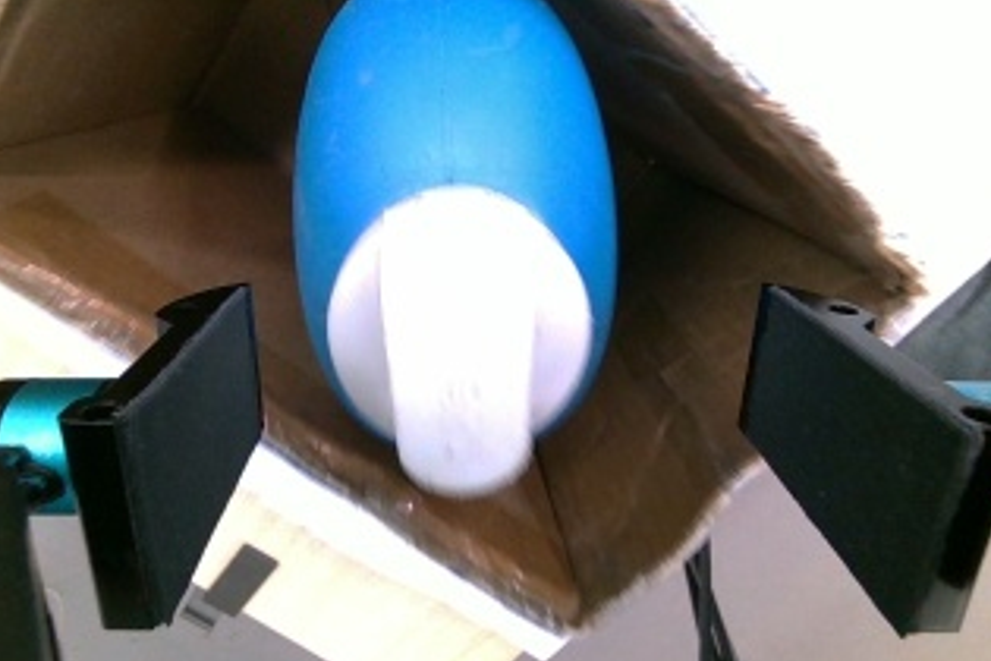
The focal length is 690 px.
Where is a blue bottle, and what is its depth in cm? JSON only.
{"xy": [454, 190], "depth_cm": 8.8}
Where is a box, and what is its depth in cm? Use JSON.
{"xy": [48, 83], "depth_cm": 13.2}
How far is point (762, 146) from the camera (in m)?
0.11
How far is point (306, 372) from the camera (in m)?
0.14
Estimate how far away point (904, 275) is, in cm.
11.3
